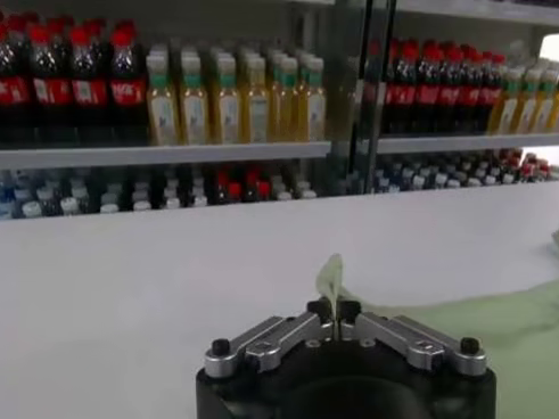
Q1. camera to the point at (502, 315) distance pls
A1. About 0.302 m

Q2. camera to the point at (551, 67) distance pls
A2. About 1.137 m

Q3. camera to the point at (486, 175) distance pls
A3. About 1.213 m

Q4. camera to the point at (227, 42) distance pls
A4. About 1.084 m

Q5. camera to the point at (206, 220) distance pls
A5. About 0.441 m

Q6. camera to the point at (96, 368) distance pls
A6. About 0.259 m

